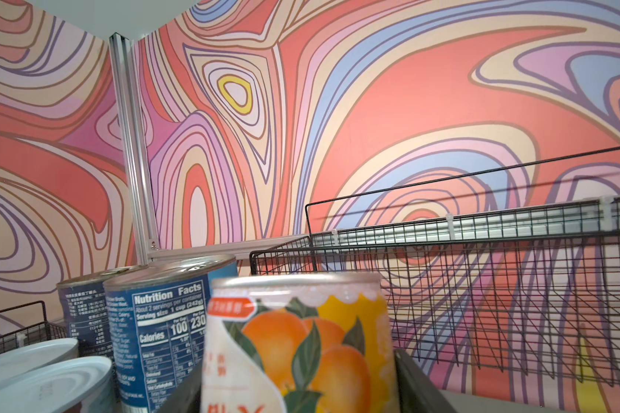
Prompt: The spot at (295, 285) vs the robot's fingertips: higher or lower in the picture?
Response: Higher.

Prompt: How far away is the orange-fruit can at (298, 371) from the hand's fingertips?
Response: ~3.6 cm.

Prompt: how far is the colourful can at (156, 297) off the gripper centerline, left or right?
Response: Left by 8.4 cm.

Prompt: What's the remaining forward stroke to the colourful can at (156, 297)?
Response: ~4.8 cm.

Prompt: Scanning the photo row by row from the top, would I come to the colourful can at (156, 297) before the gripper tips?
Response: Yes.

